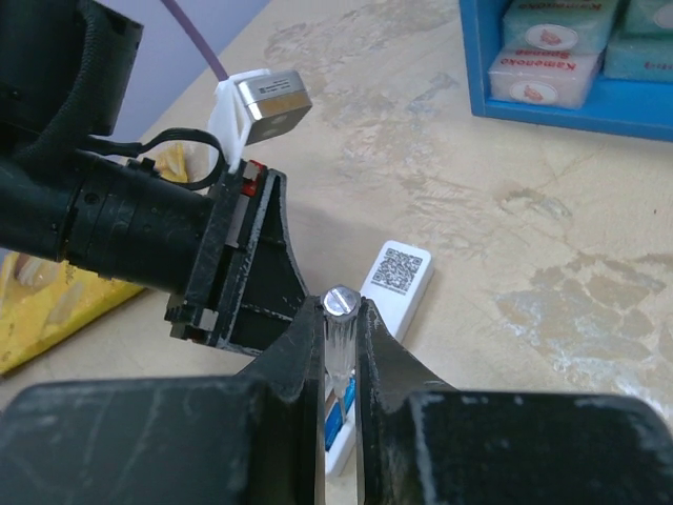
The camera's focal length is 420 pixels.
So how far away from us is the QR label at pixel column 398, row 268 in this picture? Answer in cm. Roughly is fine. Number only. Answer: 27
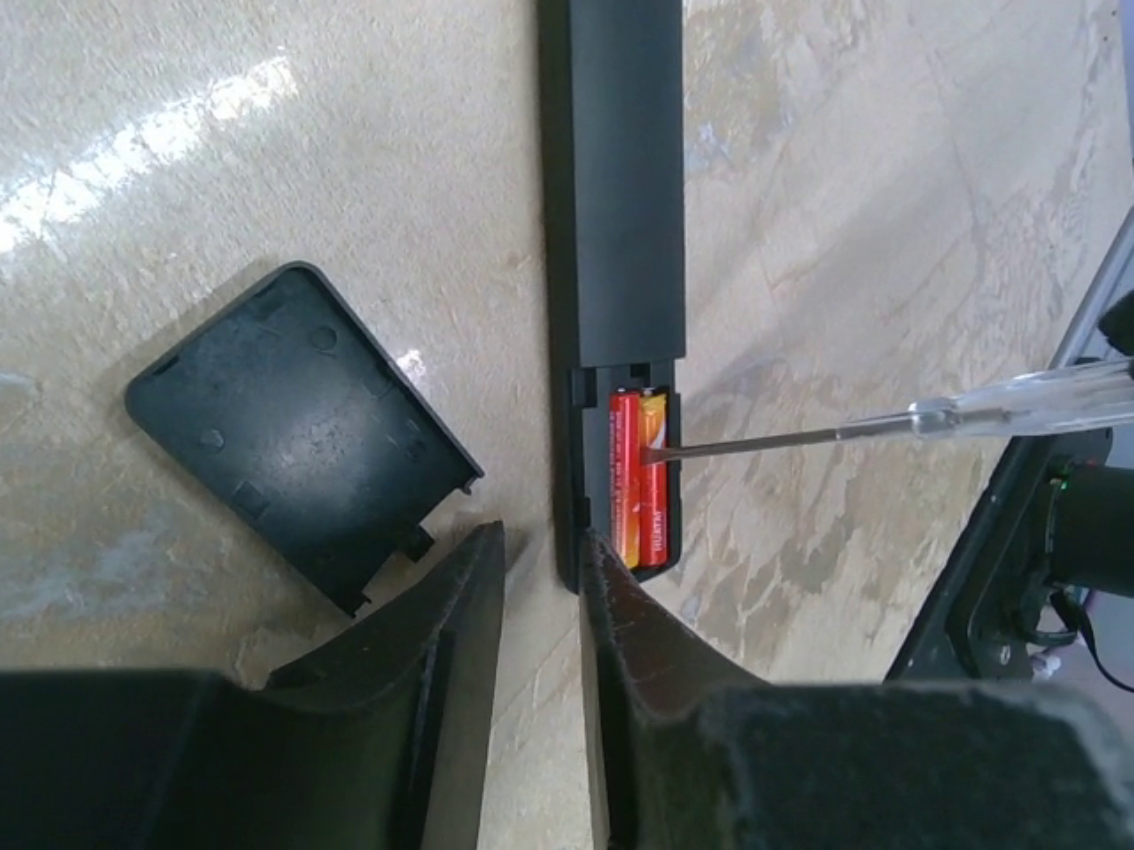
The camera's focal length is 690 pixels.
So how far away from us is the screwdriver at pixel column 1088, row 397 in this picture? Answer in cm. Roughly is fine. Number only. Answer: 12
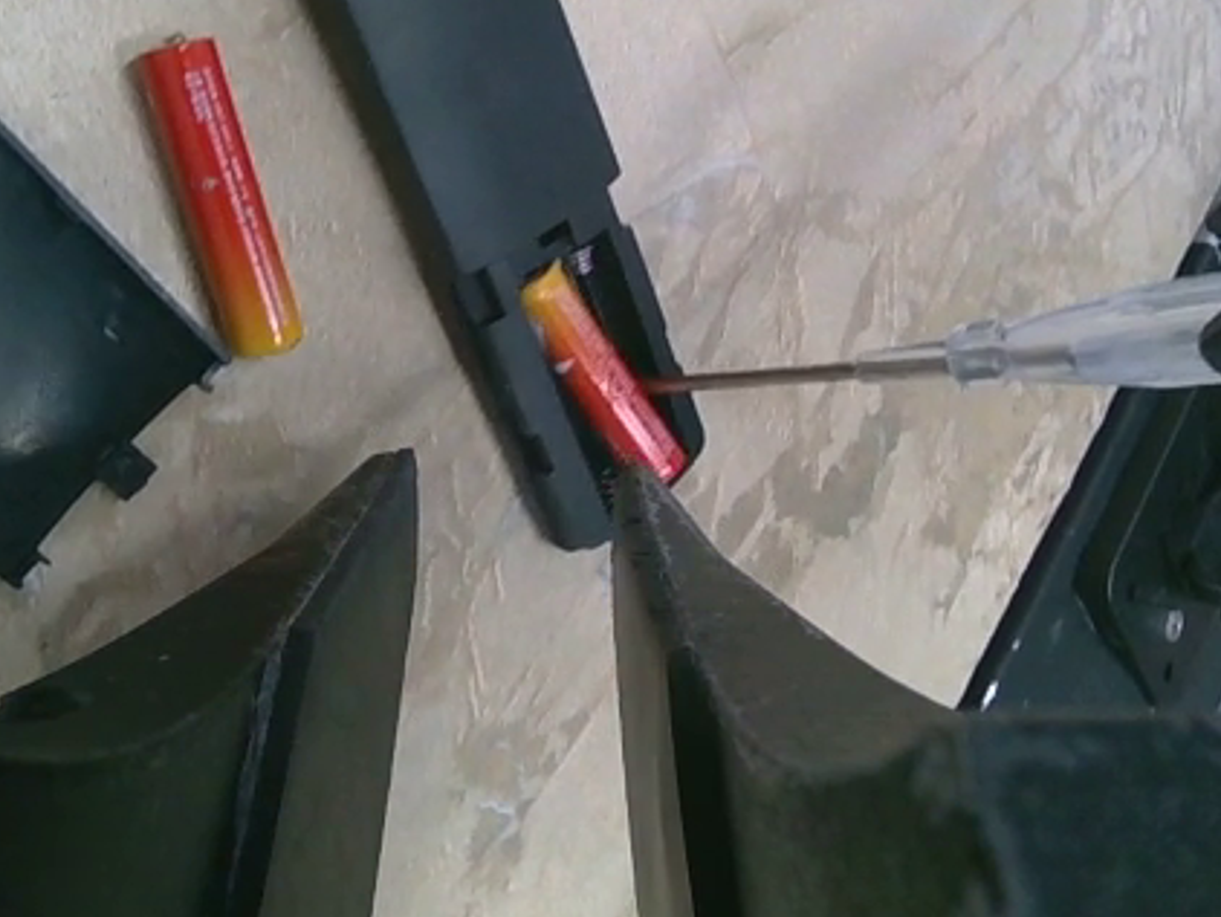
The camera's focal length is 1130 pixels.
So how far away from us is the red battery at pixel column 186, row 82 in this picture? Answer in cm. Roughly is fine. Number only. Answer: 14
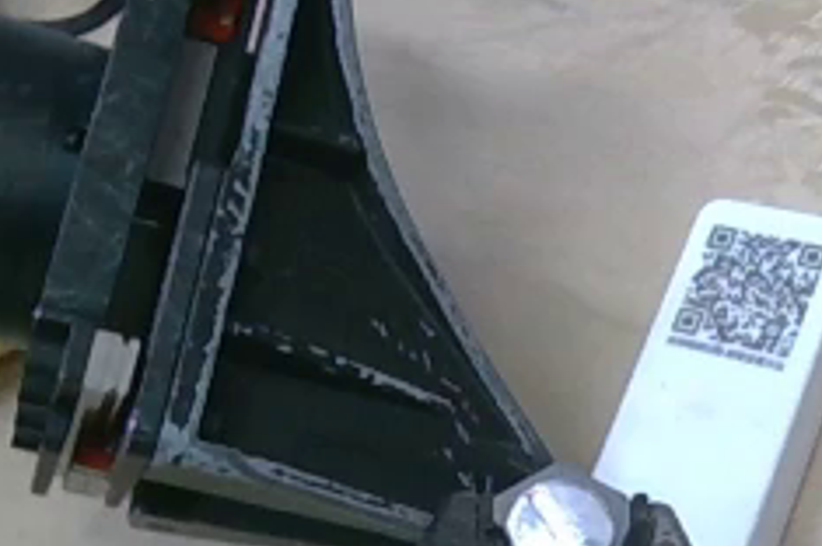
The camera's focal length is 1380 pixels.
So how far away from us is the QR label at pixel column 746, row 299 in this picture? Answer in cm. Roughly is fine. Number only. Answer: 27
